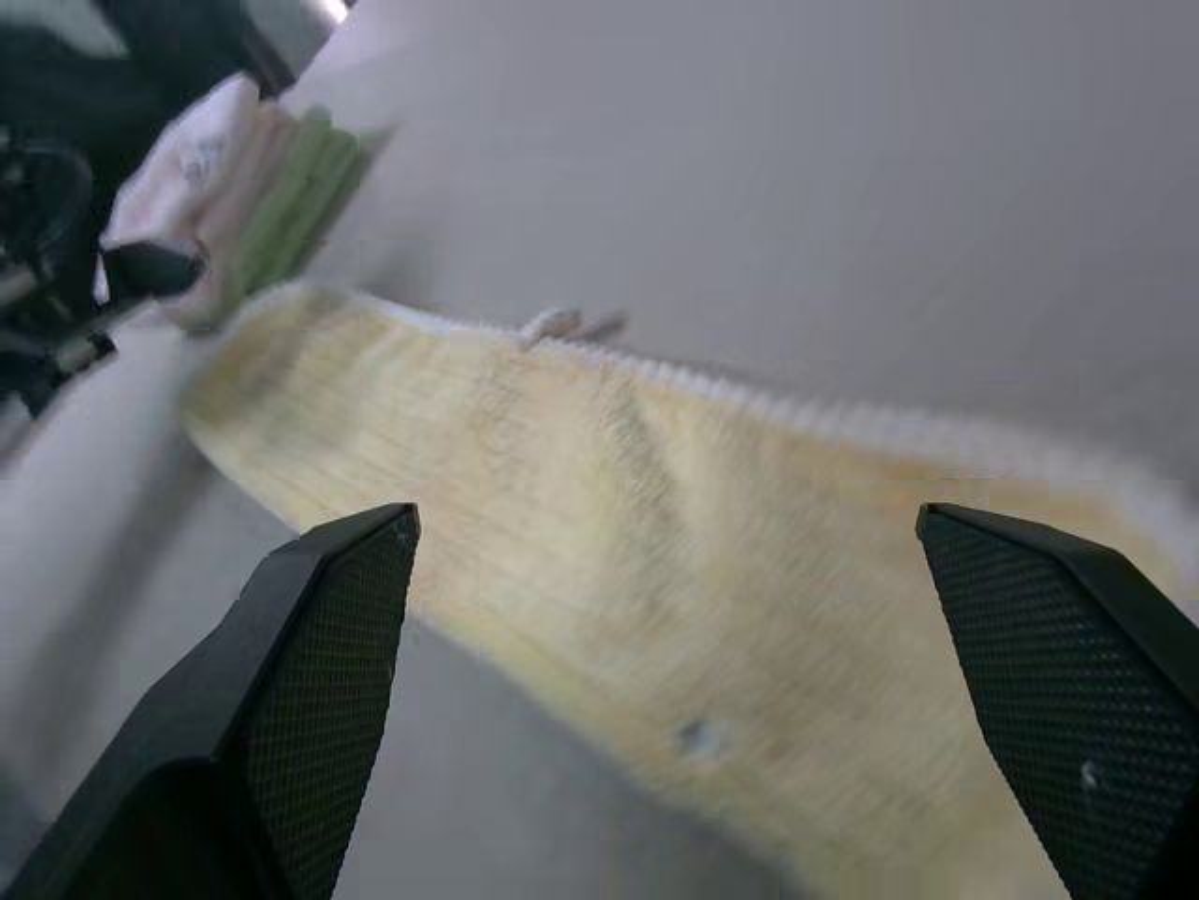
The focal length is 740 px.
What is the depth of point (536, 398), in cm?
27.2
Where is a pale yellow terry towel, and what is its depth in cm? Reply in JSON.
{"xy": [677, 552], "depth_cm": 21.2}
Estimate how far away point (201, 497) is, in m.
0.360
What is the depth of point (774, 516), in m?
0.202
